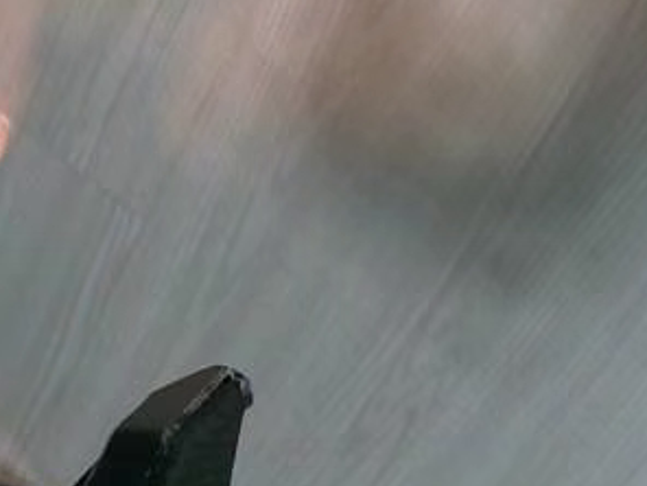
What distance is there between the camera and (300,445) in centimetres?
56.1

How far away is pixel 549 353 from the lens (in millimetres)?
490

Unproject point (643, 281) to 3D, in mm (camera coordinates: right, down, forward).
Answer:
(172, 21, 463)

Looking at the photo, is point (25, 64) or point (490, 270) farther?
point (25, 64)

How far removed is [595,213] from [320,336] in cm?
18.0

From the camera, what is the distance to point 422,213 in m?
0.506

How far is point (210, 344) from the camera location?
22.52 inches

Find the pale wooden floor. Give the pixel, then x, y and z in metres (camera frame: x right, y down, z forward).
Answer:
[560,60], at (0.124, -0.096, 0.459)

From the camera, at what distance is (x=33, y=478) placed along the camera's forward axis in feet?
2.143

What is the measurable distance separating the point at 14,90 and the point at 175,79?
118 millimetres

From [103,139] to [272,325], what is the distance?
156 mm

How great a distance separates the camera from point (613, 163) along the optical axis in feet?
1.505

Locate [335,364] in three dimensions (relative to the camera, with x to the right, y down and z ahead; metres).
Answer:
(0.008, 0.074, 0.542)

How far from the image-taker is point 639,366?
472 millimetres

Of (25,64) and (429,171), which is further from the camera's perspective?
(25,64)

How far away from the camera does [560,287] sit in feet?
1.580

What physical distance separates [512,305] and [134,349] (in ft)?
0.822

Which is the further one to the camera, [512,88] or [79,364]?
[79,364]
